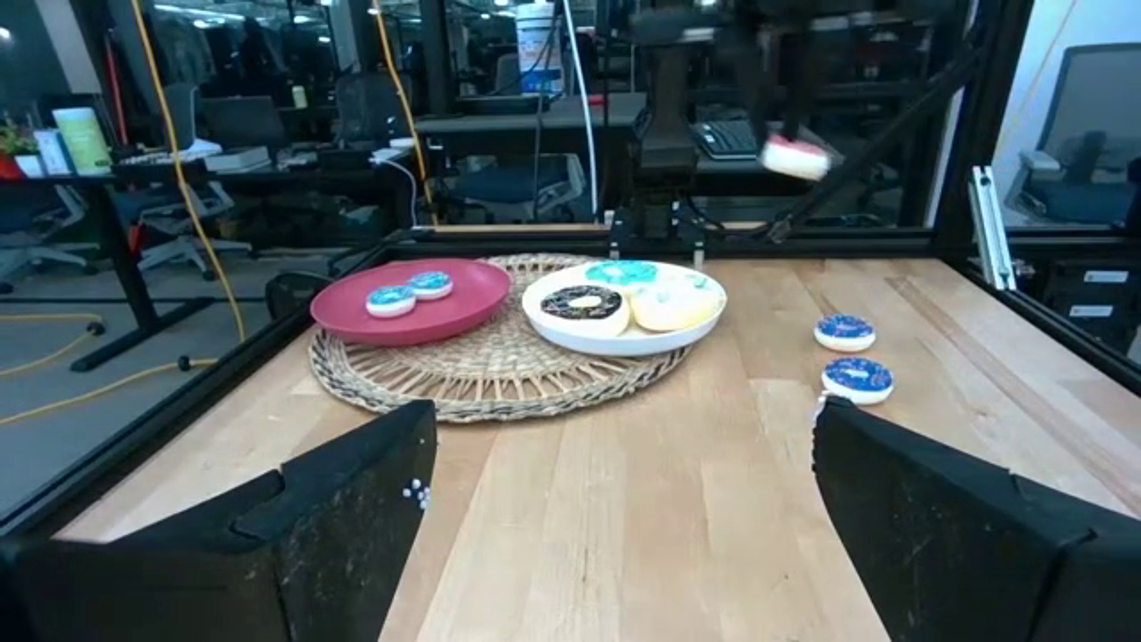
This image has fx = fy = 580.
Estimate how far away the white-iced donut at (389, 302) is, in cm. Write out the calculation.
Physical span ≈ 4.9 cm
Edge pixels: (366, 301), (414, 301)
Apparent span = 414 − 366 = 48 px
Distance from the camera = focal length × physical span / apparent span = 580 × 4.9 / 48 = 59.2 cm
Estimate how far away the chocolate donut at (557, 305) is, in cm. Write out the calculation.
Physical span ≈ 7.5 cm
Edge pixels: (541, 303), (621, 303)
Apparent span = 621 − 541 = 80 px
Distance from the camera = focal length × physical span / apparent span = 580 × 7.5 / 80 = 54.4 cm
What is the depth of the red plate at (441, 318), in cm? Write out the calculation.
Physical span ≈ 19.0 cm
Edge pixels: (311, 313), (507, 292)
Apparent span = √((507 − 311)² + (313 − 292)²) = 197 px
Distance from the camera = focal length × physical span / apparent span = 580 × 19.0 / 197 = 55.9 cm
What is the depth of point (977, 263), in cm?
69.0
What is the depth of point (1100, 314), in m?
0.714
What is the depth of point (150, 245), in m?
3.381
